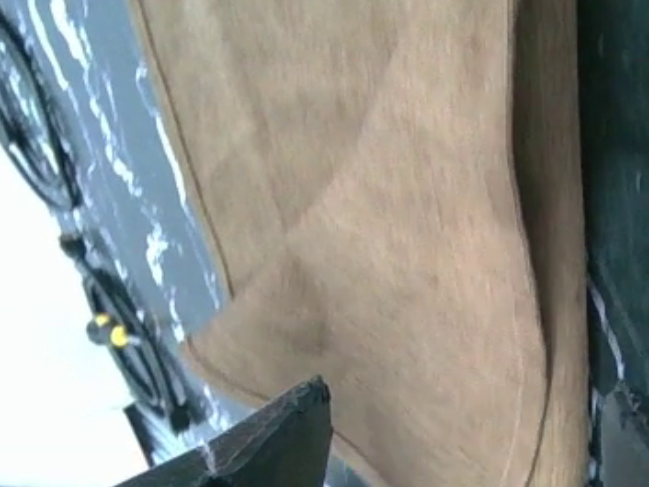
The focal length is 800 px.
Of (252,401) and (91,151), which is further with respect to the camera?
(91,151)

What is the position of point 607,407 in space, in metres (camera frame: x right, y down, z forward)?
(0.047, 0.027, 0.125)

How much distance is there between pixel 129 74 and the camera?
0.43 m

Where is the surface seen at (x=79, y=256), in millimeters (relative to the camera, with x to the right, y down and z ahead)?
(-187, 12, 685)

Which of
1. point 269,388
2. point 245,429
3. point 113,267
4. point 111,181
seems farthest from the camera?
point 113,267

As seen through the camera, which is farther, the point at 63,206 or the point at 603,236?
the point at 63,206

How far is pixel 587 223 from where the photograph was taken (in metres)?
0.19

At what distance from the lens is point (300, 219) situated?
0.31 meters

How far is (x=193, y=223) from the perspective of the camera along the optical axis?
1.446 feet

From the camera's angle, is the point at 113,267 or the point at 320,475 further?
the point at 113,267

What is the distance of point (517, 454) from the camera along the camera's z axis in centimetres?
23.5

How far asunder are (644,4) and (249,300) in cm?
22.8

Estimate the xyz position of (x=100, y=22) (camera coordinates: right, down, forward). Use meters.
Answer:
(-0.106, -0.107, 0.431)

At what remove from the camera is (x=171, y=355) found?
0.61 metres

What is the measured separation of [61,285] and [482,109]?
657 mm

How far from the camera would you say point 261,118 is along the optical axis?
1.023ft

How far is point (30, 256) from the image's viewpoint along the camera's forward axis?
2.487ft

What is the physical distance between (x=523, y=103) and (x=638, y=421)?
87 mm

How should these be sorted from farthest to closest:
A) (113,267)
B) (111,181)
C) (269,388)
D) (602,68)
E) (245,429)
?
(113,267)
(111,181)
(269,388)
(602,68)
(245,429)

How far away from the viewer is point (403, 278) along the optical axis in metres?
0.25

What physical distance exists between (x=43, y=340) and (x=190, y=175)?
1.462 ft

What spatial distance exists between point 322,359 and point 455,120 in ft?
0.54
